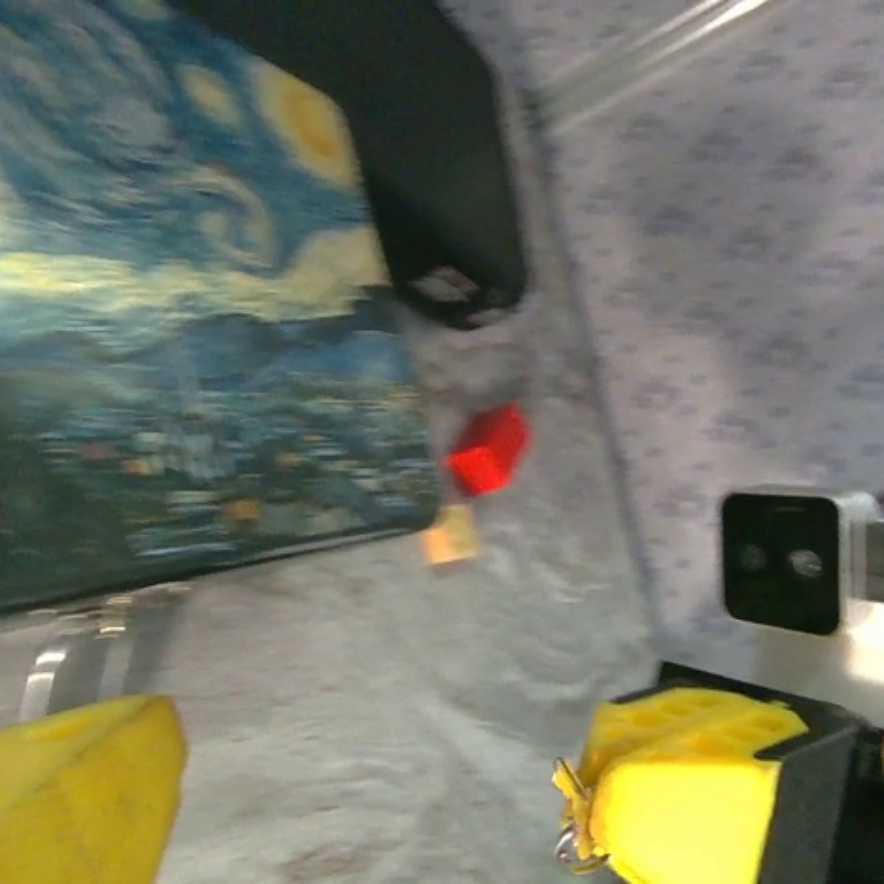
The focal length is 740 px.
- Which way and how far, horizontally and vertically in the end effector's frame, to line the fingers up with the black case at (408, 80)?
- 6.8cm left; 8.3cm up
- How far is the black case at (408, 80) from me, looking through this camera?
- 40.6cm
